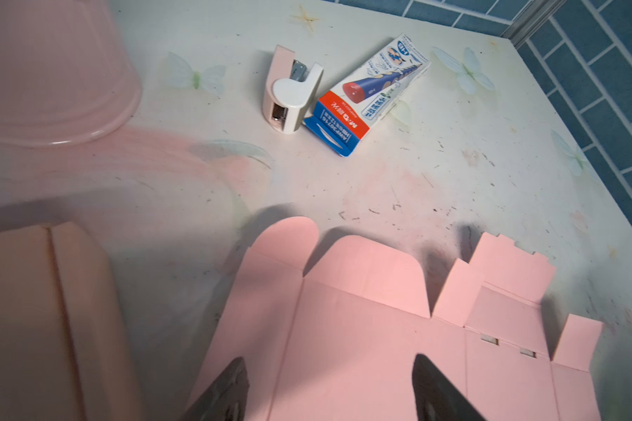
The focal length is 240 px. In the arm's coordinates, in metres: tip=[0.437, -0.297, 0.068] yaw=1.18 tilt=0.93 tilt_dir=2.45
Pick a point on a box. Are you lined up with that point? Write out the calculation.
Box: at (361, 98)
Where the gripper would land, going straight down: (289, 358)
Offset right in the image: about 0.051 m
Offset up in the image: about 0.202 m
Image right, in the arm's axes = (cos(yaw), sin(yaw)) = (cos(1.18), sin(1.18)) = (0.381, 0.925)
Image up, in the arm's axes = (-sin(yaw), cos(yaw)) = (-0.925, 0.381)
Move = offset right * image right + offset up * image up = 0.051 * (0.381, 0.925) + 0.202 * (-0.925, 0.381) = (-0.167, 0.124) m
Target = tip + move = (0.437, -0.297) + (-0.167, 0.124) = (0.270, -0.173) m
Distance to move = sqrt((-0.167)^2 + 0.124^2) = 0.208 m
Lined up (within 0.02 m)? 0.208 >= 0.02, so no
